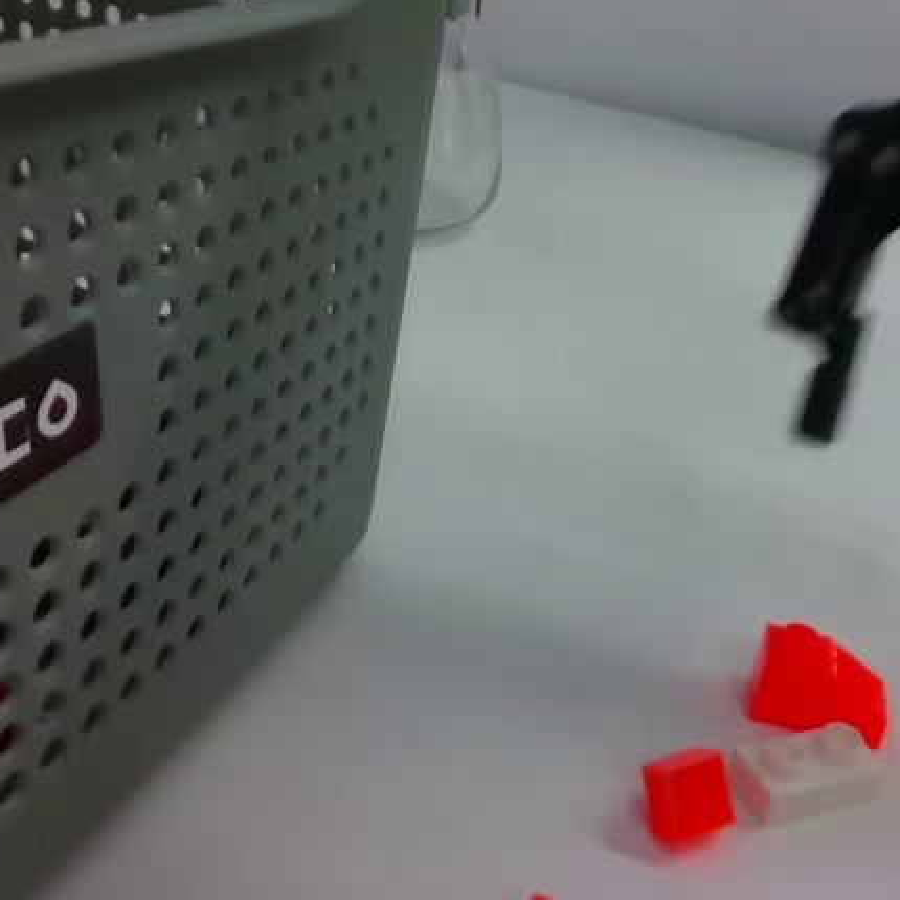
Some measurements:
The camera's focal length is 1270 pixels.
the red block grip opening (cm): 3.1
